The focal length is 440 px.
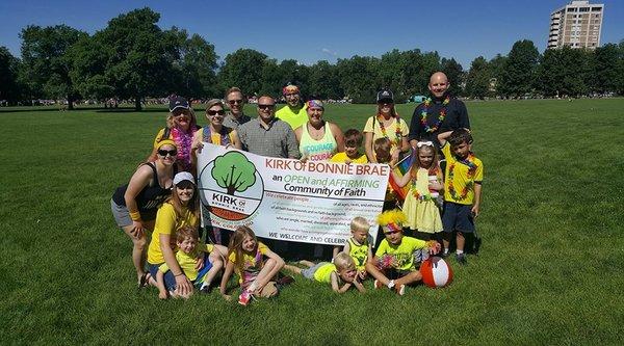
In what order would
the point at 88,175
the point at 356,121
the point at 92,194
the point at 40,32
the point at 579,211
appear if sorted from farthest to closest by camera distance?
1. the point at 40,32
2. the point at 356,121
3. the point at 88,175
4. the point at 92,194
5. the point at 579,211

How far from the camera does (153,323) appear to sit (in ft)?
15.5

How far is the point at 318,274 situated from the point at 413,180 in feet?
6.08

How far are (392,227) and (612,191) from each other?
6.60 meters

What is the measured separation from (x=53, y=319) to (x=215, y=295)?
1743 millimetres

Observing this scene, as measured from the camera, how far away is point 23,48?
7106 cm

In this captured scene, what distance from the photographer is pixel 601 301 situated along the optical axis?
4.93 m

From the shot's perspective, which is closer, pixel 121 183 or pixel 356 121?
pixel 121 183

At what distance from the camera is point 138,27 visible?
6519cm

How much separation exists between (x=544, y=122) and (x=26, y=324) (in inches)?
1143

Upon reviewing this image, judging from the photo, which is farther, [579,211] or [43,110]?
[43,110]

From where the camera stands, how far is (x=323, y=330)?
462 cm

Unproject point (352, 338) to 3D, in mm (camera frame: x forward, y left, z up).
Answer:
(4500, -408, -1687)

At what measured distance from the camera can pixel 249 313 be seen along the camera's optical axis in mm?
4969

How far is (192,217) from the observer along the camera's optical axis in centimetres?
556

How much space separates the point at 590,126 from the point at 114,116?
141 feet

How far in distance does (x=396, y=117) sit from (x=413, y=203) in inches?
57.8

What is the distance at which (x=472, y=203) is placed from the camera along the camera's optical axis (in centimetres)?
616

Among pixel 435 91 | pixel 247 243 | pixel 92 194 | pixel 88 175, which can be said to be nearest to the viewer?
pixel 247 243

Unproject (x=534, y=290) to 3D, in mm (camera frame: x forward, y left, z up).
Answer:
(5309, -2672, -1414)

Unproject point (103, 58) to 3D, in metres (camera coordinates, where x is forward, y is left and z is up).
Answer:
(61.84, 29.23, 16.04)

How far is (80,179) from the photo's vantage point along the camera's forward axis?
12766mm
